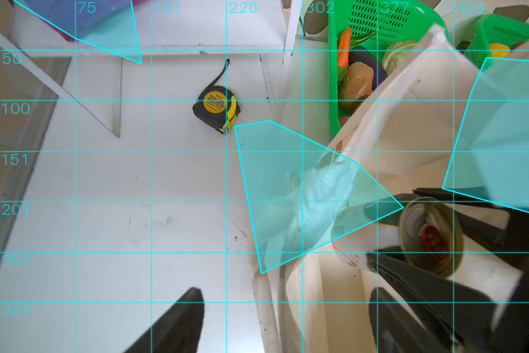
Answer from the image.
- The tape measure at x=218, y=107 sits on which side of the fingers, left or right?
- Left.
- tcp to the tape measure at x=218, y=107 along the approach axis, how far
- 319 millimetres.
